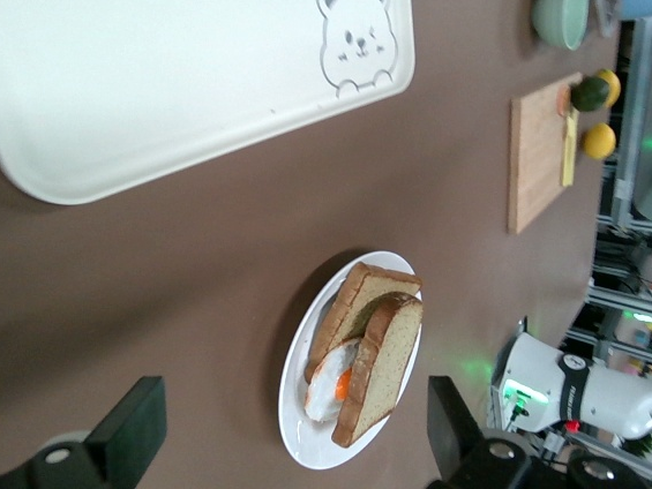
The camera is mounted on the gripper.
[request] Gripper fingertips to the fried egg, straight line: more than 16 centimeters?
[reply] yep
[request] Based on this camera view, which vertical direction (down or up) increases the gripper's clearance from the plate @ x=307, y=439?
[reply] up
